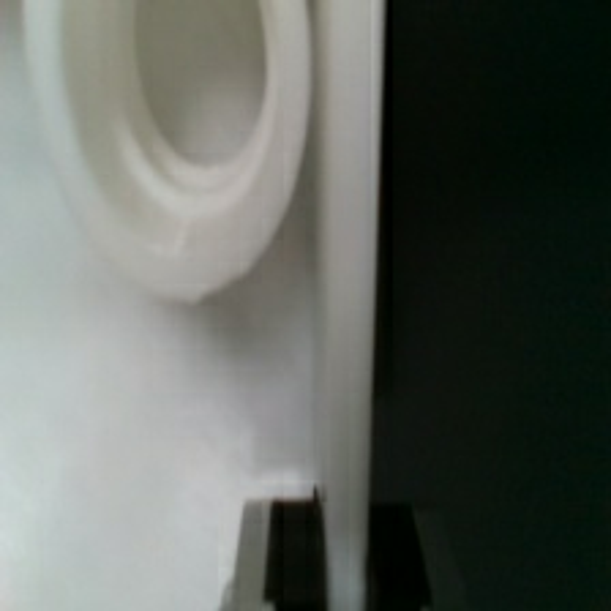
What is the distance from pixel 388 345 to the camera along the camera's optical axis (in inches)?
3.94

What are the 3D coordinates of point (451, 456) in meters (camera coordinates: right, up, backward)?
(0.035, -0.022, -0.107)

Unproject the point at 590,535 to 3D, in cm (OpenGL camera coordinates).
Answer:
(7.5, -3.6, -11.6)

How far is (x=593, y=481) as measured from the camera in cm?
11.2

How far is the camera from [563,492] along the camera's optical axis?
112mm

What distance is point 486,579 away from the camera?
116 millimetres

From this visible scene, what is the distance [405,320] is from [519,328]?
27 millimetres

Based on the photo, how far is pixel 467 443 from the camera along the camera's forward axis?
0.350 ft

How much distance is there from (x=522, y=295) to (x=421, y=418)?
0.028 meters

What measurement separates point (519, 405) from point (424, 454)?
2.4cm

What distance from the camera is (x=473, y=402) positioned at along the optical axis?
10.4 centimetres

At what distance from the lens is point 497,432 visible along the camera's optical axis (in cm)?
10.7

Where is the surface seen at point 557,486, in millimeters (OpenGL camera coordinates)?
(64, -27, -112)

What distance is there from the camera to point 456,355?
4.00 inches

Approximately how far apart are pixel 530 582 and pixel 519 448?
0.99 inches

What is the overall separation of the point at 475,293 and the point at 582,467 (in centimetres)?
4.3

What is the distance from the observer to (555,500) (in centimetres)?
11.2
